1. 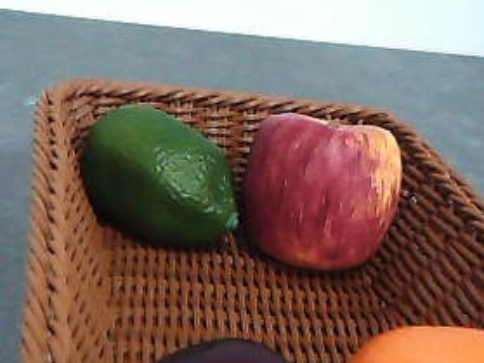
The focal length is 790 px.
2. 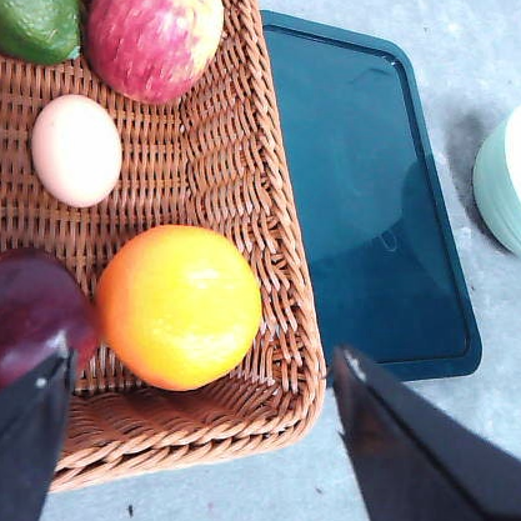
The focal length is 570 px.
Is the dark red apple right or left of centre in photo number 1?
Right

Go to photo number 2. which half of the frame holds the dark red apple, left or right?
Left

